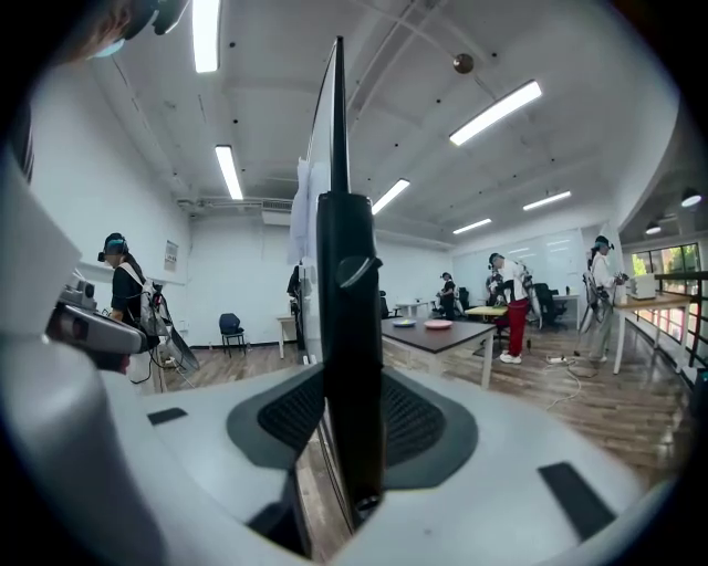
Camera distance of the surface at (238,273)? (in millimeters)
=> About 3306 millimeters
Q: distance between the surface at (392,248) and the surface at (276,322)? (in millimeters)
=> About 3837 millimeters
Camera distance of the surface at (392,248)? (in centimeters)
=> About 501.5 centimeters
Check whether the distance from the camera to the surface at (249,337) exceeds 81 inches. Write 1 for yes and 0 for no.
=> 1
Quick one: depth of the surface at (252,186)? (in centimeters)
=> About 292.1 centimeters
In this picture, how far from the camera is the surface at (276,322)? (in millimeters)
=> About 3603 millimeters
